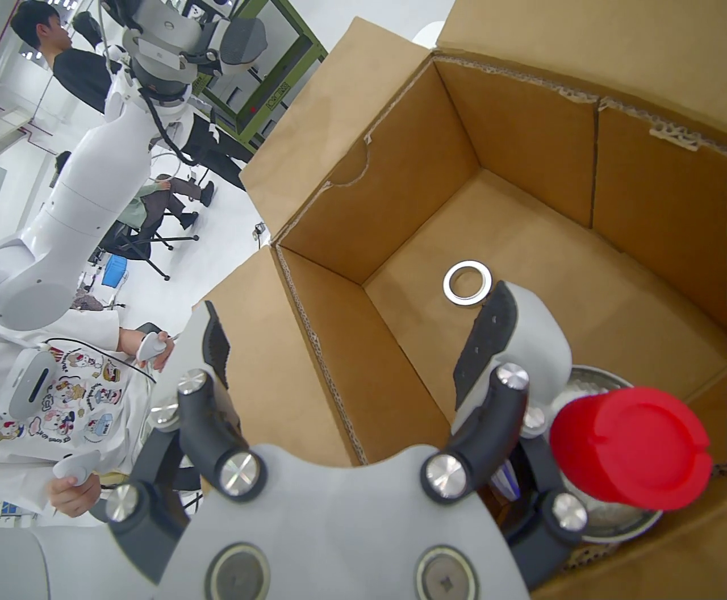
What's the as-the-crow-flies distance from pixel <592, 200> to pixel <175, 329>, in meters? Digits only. 2.45
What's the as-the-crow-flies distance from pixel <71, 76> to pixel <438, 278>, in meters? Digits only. 1.77
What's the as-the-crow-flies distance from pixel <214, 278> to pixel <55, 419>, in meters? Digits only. 1.51
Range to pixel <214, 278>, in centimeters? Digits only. 198
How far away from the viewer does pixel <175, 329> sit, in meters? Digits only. 2.08
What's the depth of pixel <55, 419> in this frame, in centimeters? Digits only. 55
